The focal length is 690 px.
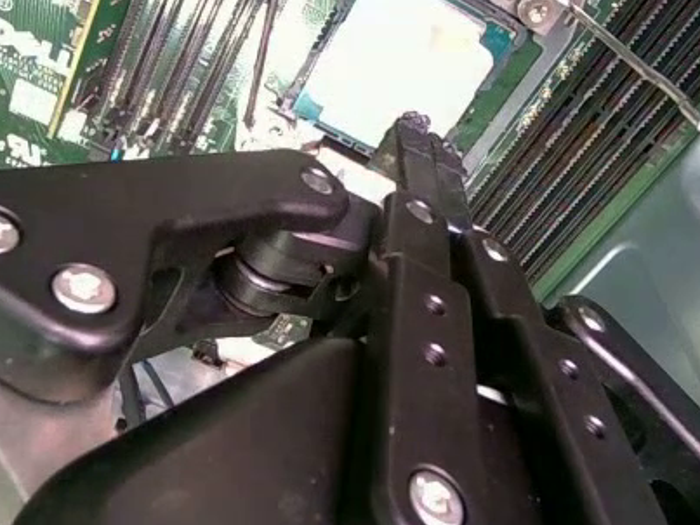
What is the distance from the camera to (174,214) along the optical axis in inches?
3.51

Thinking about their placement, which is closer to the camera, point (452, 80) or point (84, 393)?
point (84, 393)

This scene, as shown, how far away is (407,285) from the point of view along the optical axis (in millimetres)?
94

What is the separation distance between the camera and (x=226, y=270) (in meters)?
0.109

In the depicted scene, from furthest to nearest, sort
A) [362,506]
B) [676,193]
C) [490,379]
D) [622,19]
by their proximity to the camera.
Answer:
[676,193] > [622,19] > [490,379] > [362,506]

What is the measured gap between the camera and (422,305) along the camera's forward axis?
0.300 feet

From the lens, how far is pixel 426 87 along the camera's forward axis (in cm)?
19.6

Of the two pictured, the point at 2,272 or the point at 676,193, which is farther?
the point at 676,193

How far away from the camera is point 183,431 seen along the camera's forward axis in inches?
2.59

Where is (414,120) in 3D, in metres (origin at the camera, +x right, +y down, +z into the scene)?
(0.015, -0.033, 0.159)

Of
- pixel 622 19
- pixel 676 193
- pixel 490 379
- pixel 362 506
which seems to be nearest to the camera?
pixel 362 506

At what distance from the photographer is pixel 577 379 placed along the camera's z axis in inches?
3.68

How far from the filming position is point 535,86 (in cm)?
20.1

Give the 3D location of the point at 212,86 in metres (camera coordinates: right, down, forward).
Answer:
(-0.041, -0.053, 0.206)

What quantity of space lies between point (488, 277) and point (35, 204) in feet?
0.230

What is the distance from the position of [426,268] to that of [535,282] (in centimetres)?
15.3

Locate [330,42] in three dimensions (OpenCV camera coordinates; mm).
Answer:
(-5, -62, 190)

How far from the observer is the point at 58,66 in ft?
0.684

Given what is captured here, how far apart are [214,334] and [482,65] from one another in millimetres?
122

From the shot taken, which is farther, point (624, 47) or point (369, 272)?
point (624, 47)

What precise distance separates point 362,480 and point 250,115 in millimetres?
157

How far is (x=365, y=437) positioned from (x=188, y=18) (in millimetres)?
158

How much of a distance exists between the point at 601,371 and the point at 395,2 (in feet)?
0.380
